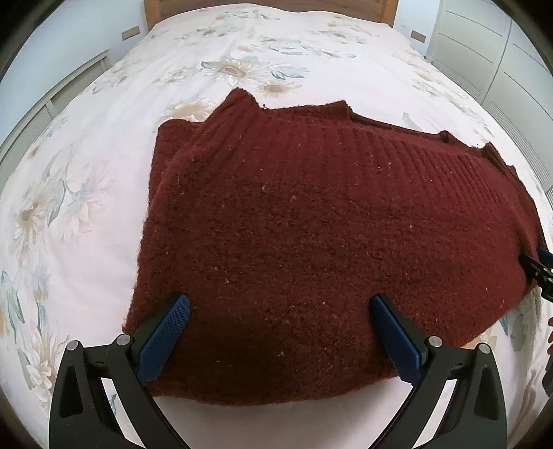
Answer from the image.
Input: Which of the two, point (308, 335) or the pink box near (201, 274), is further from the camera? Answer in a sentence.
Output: The camera can't see the pink box from here.
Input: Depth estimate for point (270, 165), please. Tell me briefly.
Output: Somewhere near 13.3 cm.
